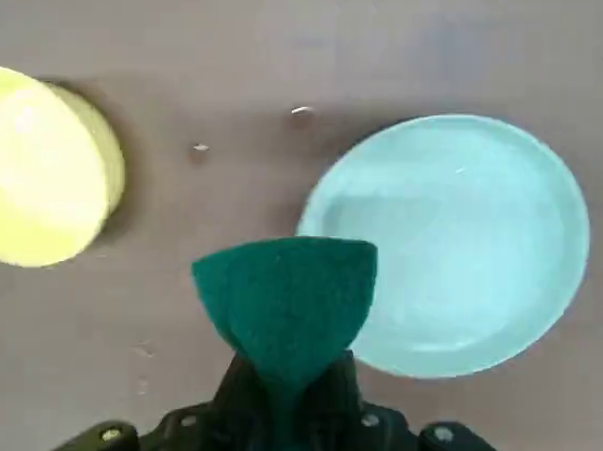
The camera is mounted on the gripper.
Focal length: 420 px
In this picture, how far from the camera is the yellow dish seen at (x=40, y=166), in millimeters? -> 289 millimeters
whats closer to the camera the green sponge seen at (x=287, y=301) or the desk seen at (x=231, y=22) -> the green sponge
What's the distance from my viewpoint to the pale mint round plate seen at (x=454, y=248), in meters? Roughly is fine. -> 0.28 meters
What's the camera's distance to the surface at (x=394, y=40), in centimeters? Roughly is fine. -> 24 centimeters
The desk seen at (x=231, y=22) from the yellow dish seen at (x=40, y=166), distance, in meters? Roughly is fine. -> 0.16 meters
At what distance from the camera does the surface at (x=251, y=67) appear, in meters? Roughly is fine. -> 0.26 meters
